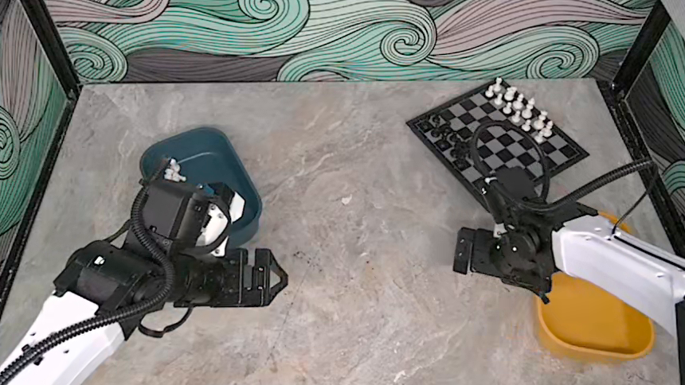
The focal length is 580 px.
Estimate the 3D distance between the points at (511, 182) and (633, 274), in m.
0.223
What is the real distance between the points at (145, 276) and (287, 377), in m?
0.423
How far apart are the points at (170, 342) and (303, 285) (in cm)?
22.1
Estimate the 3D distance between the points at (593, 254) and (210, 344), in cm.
56.9
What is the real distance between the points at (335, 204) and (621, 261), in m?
0.551
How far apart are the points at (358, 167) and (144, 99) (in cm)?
48.1
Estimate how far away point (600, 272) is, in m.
0.590
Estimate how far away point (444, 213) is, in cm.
104.2
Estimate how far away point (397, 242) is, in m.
1.008
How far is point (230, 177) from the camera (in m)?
1.080
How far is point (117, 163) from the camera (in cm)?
111.2
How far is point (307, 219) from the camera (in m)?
1.035
